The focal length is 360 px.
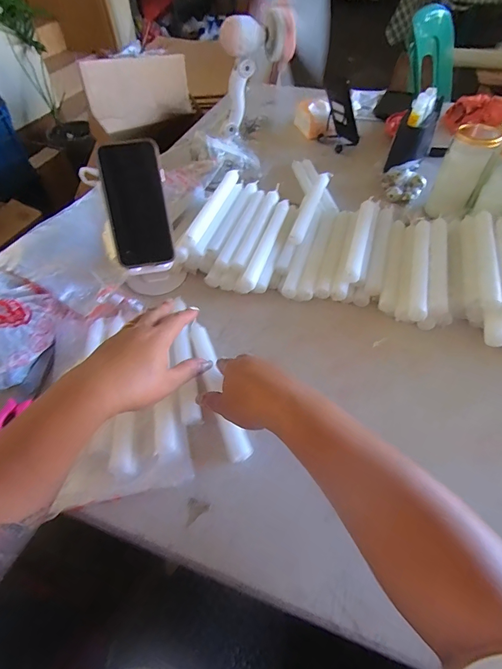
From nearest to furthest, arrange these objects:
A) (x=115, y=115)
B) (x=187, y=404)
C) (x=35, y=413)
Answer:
(x=35, y=413) < (x=187, y=404) < (x=115, y=115)

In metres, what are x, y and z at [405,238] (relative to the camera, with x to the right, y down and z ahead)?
(0.247, -0.154, 0.570)

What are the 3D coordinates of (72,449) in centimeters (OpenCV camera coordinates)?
(-14.5, 9.3, 29.0)

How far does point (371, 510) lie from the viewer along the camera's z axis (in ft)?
0.88

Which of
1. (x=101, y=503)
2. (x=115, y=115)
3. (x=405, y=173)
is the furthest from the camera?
(x=115, y=115)

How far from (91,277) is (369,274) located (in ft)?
1.32

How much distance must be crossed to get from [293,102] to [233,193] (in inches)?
18.83

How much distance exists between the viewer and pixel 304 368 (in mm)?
451

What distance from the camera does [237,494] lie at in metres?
0.37

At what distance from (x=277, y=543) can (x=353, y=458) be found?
13.2 centimetres

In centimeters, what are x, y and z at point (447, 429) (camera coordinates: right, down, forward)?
(22.5, 10.9, 41.0)

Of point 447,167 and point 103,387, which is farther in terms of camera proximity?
point 447,167

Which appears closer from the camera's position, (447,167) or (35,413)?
(35,413)

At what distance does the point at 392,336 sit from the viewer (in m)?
0.48

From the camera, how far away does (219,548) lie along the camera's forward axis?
0.34 meters

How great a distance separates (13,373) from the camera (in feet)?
1.45

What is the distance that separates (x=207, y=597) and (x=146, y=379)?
345mm

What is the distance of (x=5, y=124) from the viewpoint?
1628mm

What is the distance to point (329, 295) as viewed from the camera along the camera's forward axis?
0.51 meters

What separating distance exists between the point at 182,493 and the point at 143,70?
1.22 metres

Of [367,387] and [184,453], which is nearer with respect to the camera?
[184,453]

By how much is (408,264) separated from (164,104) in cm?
105.8

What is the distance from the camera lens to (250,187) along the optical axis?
2.112ft
